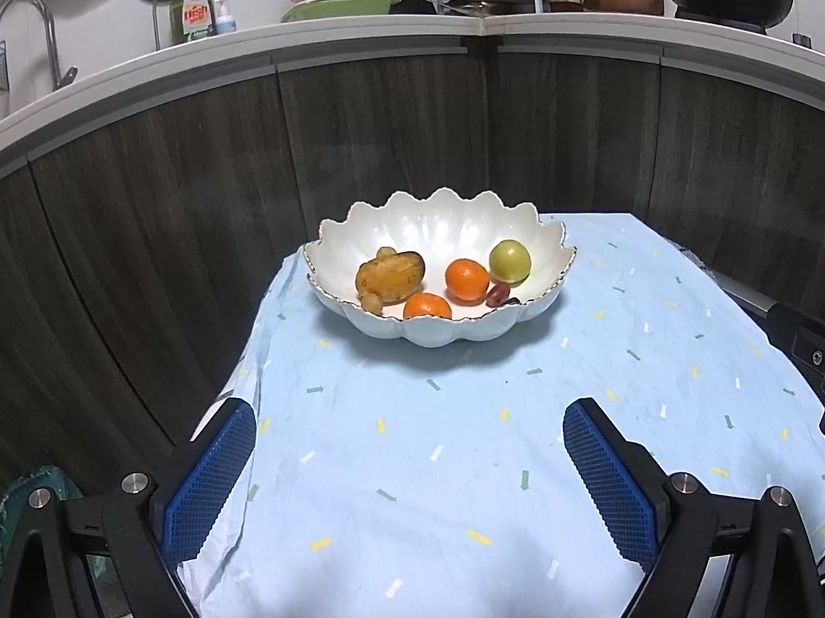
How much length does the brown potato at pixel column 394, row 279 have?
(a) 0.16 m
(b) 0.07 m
(b)
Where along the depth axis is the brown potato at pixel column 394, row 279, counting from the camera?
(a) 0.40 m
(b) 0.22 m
(a)
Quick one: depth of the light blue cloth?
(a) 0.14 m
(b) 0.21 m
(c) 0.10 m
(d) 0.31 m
(b)
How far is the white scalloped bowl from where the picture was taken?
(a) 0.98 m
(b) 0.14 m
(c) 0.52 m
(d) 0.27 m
(c)
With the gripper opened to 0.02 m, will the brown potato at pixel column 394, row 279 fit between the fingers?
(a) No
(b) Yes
(a)
